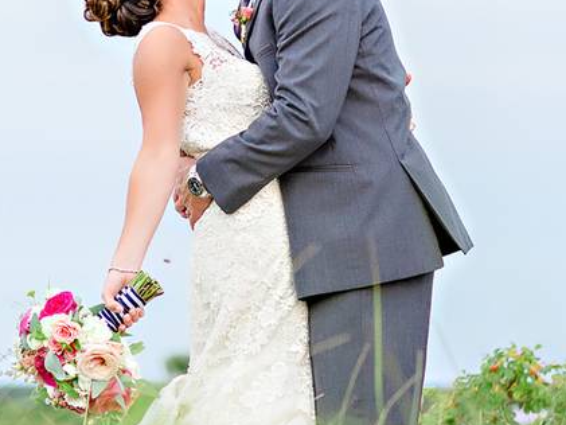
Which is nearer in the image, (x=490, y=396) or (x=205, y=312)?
(x=205, y=312)

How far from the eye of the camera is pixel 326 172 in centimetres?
962

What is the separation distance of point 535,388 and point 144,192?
19.3 feet

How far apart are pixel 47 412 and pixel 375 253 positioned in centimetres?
160

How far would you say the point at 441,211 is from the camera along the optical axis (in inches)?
386

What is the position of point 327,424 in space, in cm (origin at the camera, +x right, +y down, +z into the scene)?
(14, 66, 959)

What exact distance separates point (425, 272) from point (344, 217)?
351mm

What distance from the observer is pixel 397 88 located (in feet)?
32.1

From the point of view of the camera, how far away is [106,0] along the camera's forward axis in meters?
9.96

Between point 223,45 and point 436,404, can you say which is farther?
point 436,404

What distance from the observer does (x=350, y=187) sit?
9.59m

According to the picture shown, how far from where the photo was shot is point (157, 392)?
10.2 meters

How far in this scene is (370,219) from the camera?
31.3ft

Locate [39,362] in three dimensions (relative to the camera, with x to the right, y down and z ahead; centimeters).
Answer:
(-78, 48, 982)

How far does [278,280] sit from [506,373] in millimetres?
5790

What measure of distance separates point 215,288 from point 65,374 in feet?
1.88

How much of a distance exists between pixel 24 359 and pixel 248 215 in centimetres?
88

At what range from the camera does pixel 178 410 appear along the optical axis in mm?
9546

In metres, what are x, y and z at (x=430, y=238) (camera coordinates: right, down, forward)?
(0.47, 0.08, 9.74)

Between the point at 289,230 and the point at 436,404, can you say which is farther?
the point at 436,404

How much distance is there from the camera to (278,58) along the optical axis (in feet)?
31.7
